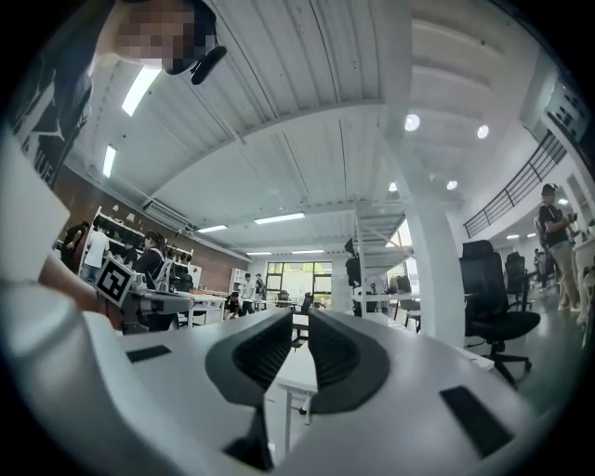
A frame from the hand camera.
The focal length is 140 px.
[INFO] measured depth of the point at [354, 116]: 1.3m
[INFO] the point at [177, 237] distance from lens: 3.8m
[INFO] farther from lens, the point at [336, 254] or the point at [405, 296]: the point at [336, 254]
